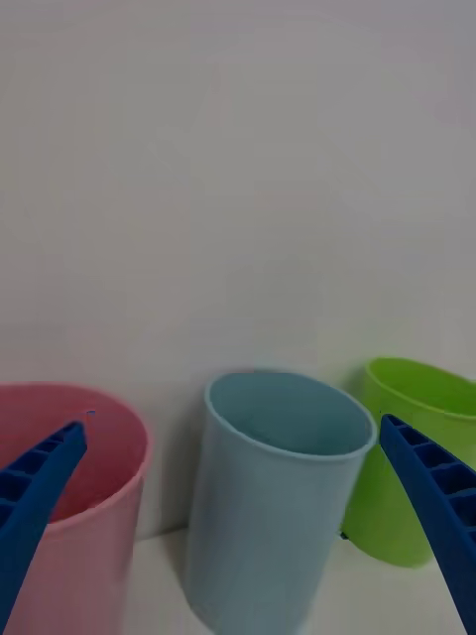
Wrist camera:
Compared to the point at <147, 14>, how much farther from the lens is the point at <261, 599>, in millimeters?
61
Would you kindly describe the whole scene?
Three open-topped, rounded containers stand in a row on a pale surface in front of a plain light wall. From left to right they are pink, light blue and lime green. Blue gripper fingers with dark ridged parts reach in from both sides of the view.
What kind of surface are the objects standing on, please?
A plain, whitish flat surface
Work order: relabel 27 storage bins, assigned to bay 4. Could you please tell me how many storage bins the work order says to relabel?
The work order says to relabel 27 storage bins.
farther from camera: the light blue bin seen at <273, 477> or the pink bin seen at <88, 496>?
pink bin
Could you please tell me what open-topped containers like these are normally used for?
Holding or storing things
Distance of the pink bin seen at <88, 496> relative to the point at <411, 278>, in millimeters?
478
